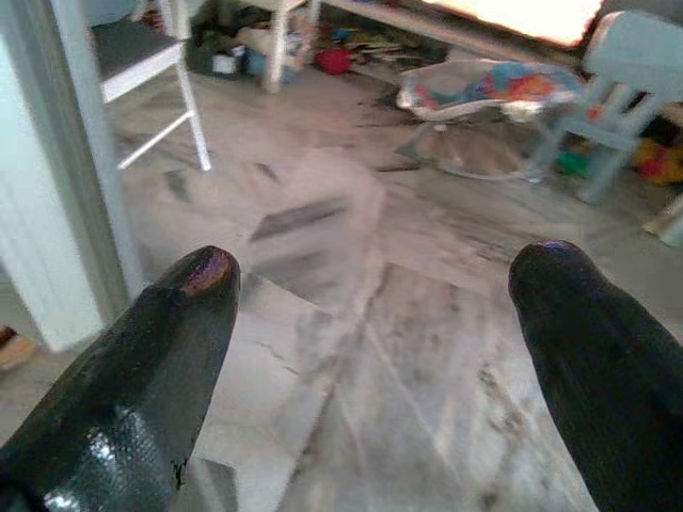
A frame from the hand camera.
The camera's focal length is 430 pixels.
1. Does the gap between the lens and the spot at <391, 250> exceed 200 centimeters? Write 1 for yes and 0 for no.
0
2. Does the gap between the lens and the spot at <427, 468> exceed 60 centimeters? Write 1 for yes and 0 for no.
1
3. Does the gap between the lens and the spot at <220, 426> exceed 100 centimeters? Write 1 for yes and 0 for no.
0
4. Does the gap between the lens and the spot at <428, 289> exceed 48 centimeters? Write 1 for yes and 0 for no.
1
5. Does the gap between the lens and the spot at <584, 285> exceed 10 centimeters? Write 1 for yes and 0 for no.
0
